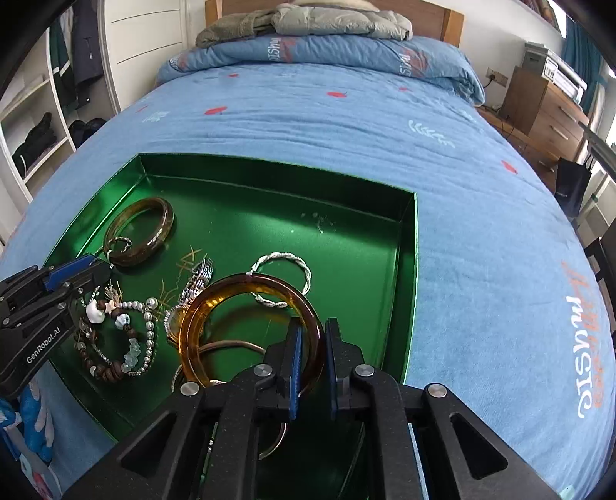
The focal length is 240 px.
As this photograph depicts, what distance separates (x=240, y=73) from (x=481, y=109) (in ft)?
3.922

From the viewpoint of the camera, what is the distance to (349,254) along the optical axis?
0.166 metres

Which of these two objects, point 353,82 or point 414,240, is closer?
point 414,240

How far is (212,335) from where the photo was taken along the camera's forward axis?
12.7 cm

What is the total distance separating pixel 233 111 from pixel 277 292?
368 millimetres

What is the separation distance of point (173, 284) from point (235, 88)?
1.813 feet

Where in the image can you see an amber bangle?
(215, 304)

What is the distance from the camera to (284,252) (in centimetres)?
16.0

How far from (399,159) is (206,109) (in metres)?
0.365

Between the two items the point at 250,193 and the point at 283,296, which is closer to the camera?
the point at 283,296

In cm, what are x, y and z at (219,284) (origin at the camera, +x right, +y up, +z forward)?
(-5.0, -1.2, 11.9)

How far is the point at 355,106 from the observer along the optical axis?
370mm

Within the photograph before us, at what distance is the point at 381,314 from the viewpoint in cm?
14.1

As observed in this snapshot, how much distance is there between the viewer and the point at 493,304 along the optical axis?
148mm

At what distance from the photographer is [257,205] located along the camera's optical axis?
0.621 feet

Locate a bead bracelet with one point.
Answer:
[130,338]

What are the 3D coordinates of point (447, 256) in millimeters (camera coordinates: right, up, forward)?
(110, 5, 173)

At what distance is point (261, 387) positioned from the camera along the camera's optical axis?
0.216 feet

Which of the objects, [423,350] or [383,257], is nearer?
[423,350]
